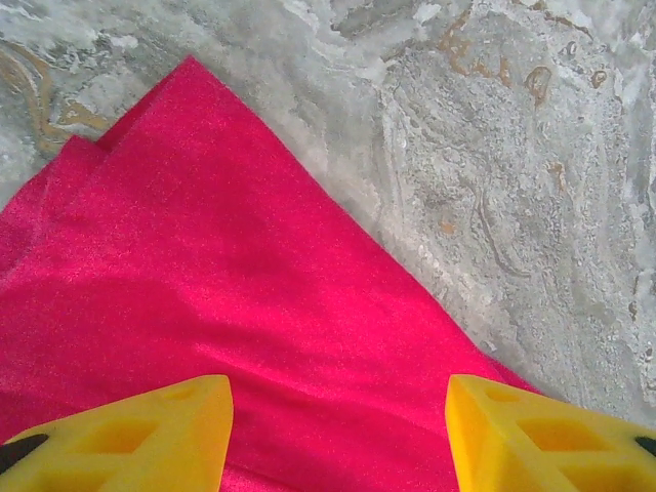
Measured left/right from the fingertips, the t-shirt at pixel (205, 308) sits 4.8cm to the left.
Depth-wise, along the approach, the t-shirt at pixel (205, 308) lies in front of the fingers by 5.2cm.
